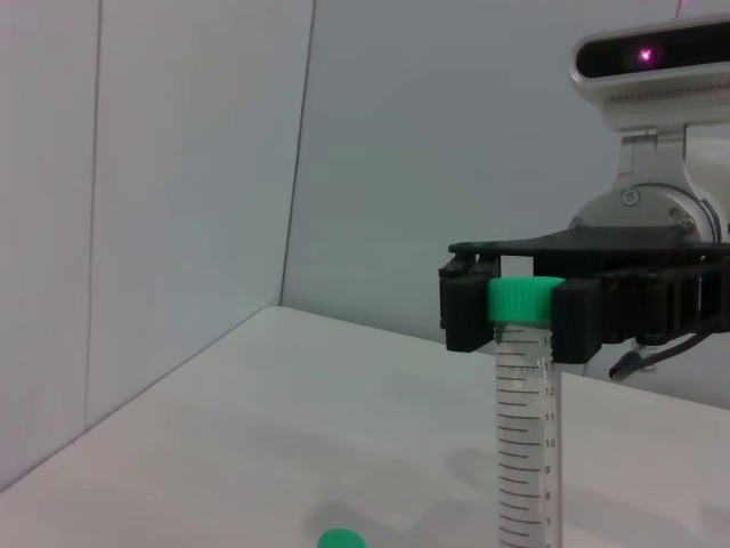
What depth would a depth sensor at the camera report for the surface at (171, 159)?
55.9 cm.
In this image, which is closer: the surface at (504, 148) or the surface at (167, 473)?
The surface at (167, 473).
What's the z-distance of the surface at (56, 361) from the camera?
47.0 cm.
